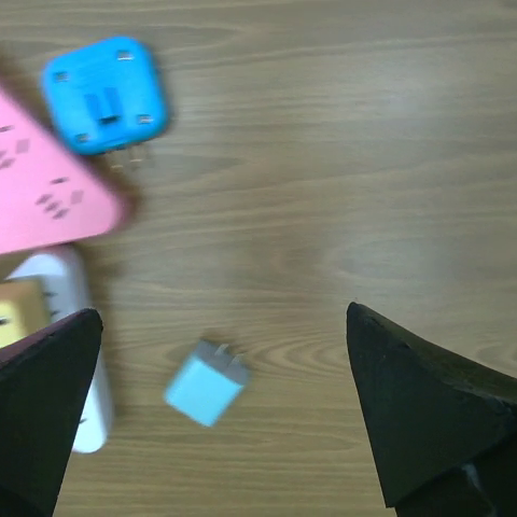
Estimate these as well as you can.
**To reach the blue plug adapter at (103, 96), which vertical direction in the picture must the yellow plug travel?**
up

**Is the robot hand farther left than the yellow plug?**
No.

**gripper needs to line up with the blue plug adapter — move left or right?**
left

